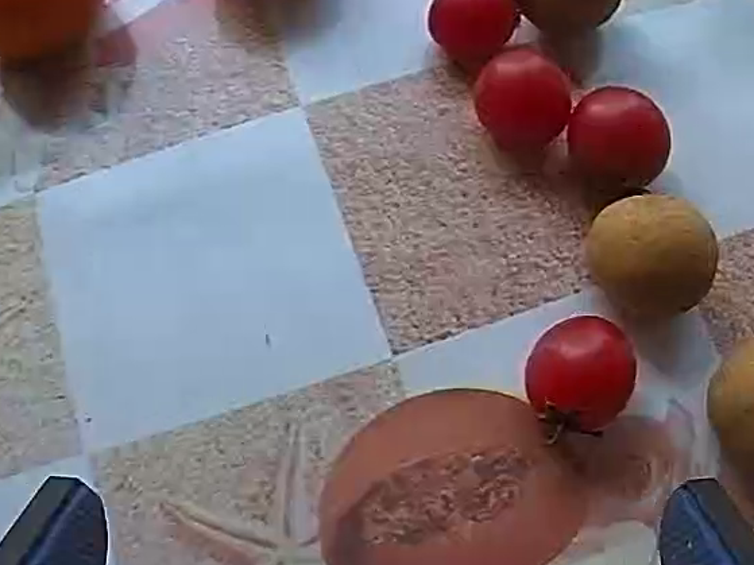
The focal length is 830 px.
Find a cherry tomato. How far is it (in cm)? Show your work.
Location: (579, 374)
Edge pixels: (580, 316), (580, 429)
Span in pixels = 429 - 316 = 113 px
Physical span ≈ 2.1 cm
Depth = focal length × physical span / span in pixels = 830 × 2.1 / 113 = 15.4 cm
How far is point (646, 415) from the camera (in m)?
0.162
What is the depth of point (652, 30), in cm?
20.0
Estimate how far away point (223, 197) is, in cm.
18.2
